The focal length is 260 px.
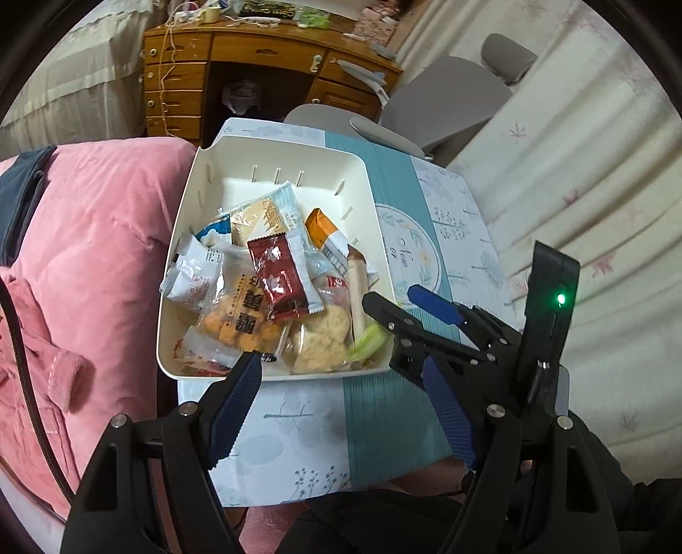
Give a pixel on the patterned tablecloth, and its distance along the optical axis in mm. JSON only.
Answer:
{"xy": [384, 409], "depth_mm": 327}

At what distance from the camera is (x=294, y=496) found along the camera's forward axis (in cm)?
24.0

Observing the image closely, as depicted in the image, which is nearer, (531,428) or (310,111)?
(531,428)

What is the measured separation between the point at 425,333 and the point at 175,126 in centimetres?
144.7

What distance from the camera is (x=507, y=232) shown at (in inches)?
21.51

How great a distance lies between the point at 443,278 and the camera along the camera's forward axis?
463mm

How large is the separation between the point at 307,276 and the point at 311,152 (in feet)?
0.745

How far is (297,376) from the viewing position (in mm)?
220

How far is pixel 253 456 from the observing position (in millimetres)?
246

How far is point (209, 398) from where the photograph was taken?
8.0cm

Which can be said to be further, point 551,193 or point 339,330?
point 551,193

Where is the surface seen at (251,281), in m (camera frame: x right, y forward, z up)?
(-0.081, 0.233, 0.007)

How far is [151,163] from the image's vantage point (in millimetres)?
449

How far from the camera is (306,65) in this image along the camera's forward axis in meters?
0.799

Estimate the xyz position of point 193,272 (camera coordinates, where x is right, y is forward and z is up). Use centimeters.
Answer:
(-14.3, 22.9, 1.7)

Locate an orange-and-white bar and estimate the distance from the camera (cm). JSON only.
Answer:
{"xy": [326, 237], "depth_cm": 33.9}

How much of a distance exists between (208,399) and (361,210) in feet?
1.086

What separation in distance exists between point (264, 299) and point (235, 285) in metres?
0.030

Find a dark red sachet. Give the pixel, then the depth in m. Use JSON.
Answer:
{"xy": [279, 277], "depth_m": 0.231}

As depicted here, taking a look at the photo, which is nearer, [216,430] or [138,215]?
[216,430]
